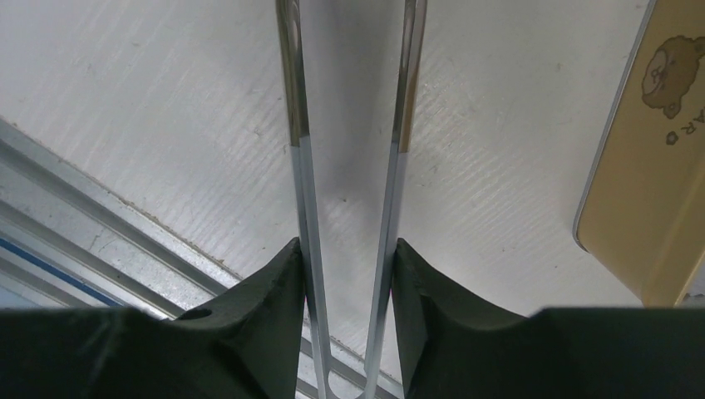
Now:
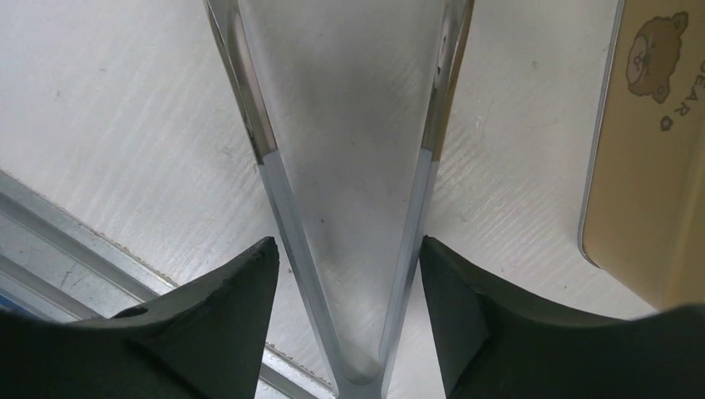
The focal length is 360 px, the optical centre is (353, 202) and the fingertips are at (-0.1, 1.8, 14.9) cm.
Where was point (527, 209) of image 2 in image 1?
[532, 198]
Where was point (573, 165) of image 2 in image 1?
[579, 161]
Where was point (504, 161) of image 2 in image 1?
[517, 154]
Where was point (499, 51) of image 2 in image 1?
[527, 52]
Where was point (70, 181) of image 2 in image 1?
[101, 153]
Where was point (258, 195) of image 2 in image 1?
[285, 175]
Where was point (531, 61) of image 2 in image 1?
[556, 63]
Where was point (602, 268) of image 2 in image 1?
[590, 252]
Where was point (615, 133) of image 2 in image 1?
[623, 137]
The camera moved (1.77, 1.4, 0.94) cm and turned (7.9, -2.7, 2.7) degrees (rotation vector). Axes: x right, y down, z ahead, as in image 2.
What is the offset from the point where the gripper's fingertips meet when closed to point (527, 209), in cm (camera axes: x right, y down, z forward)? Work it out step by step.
In image 1: (532, 198)
Lens distortion: small
Without the rotation = (532, 198) rotated by (-7.9, 2.7, -2.7) degrees = (556, 239)
Parallax in y = 239 - 209 = 30 px
Pixels from centre = 239 - 202 = 37 px
Depth = (focal length · move down - pixels from centre · move ahead) / parallax = (360 · 1.4 - 37 · 0.94) / 30 = (504 - 34.78) / 30 = 469.22 / 30 = 15.6 cm
Right of the camera = (x - centre x) · depth / focal length = (527 - 353) · 15.6 / 360 = 7.5 cm
Down from the camera = (y - centre y) · depth / focal length = (209 - 202) · 15.6 / 360 = 0.3 cm
From the fingertips = (right, down, depth) - fingertips = (7.5, 0.3, 15.6) - (-0.1, 1.8, 14.9) = (7.6, -1.5, 0.7) cm
Between the fingers? no
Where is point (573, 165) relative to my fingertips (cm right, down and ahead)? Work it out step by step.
In image 1: (579, 161)
Lens distortion: small
Without the rotation = (579, 161) rotated by (-7.9, 2.7, -2.7) degrees = (600, 199)
Parallax in y = 199 - 165 = 34 px
Pixels from centre = 199 - 202 = -3 px
Depth = (focal length · move down - pixels from centre · move ahead) / parallax = (360 · 1.4 - (-3) · 0.94) / 34 = (504 - (-2.82)) / 34 = 506.82 / 34 = 14.9 cm
Right of the camera = (x - centre x) · depth / focal length = (573 - 353) · 14.9 / 360 = 9.1 cm
Down from the camera = (y - centre y) · depth / focal length = (165 - 202) · 14.9 / 360 = -1.5 cm
From the fingertips = (right, down, depth) - fingertips = (9.1, -1.5, 14.9) - (-0.1, 1.8, 14.9) = (9.2, -3.3, 0.0) cm
Between the fingers? no
